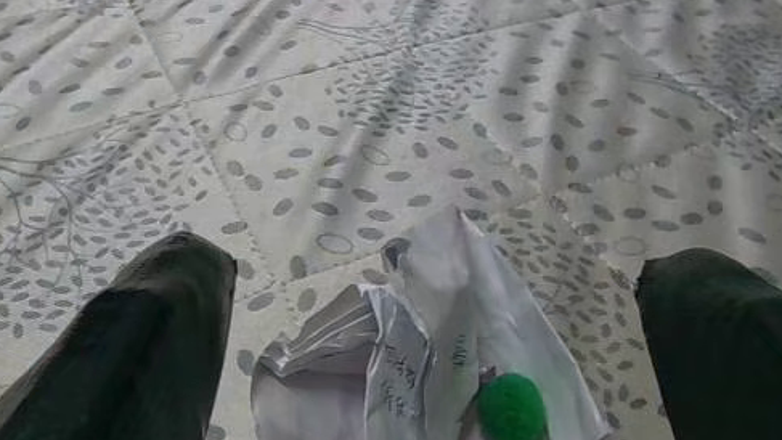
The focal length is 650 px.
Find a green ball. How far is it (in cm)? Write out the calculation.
Pixel: (511, 408)
Edges: (482, 423), (544, 404)
Size in the image = sqrt((544 - 482)^2 + (423 - 404)^2) = 65 px
True size ≈ 1.7 cm
Depth = focal length * true size / size in the image = 650 * 1.7 / 65 = 17.0 cm
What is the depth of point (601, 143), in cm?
25.8
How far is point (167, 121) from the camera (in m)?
0.257
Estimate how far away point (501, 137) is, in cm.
25.8
